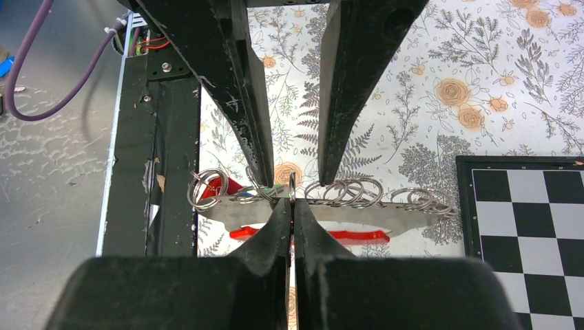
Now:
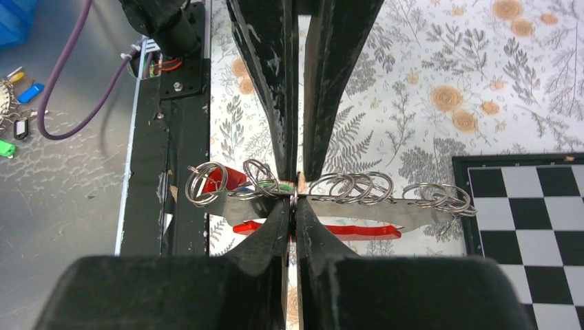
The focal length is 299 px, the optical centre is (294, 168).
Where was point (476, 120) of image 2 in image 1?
[483, 117]
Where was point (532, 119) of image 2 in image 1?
[542, 119]
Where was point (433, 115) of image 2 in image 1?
[438, 109]
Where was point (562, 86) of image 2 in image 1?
[575, 84]
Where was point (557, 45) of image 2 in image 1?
[574, 38]
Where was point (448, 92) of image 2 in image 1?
[455, 85]
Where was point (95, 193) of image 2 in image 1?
[76, 180]
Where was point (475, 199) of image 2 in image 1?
[477, 203]
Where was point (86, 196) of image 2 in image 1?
[67, 183]
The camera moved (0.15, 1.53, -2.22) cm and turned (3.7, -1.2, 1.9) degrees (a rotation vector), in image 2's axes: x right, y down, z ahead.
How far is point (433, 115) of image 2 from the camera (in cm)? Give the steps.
Match in image 1: (438, 109)
Lens distortion: small
With the camera's turn undone = (438, 109) rotated by (-3.7, 1.2, -1.9) degrees = (442, 124)
Disparity in x = 442 - 433 = 9 px, too small to triangulate
Estimated depth ≈ 39.5 cm
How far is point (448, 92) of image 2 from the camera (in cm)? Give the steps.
Match in image 1: (455, 85)
Lens distortion: small
With the camera's turn undone = (455, 85) rotated by (-3.7, 1.2, -1.9) degrees = (458, 99)
Disparity in x = 458 - 448 = 10 px
Pixels from centre = 458 - 294 = 164 px
Depth = (focal length * move right - pixels from centre * move ahead) / disparity = (299 * 0.15 - 164 * (-2.22)) / 10 = (44.85 - (-364.08)) / 10 = 408.93 / 10 = 40.9 cm
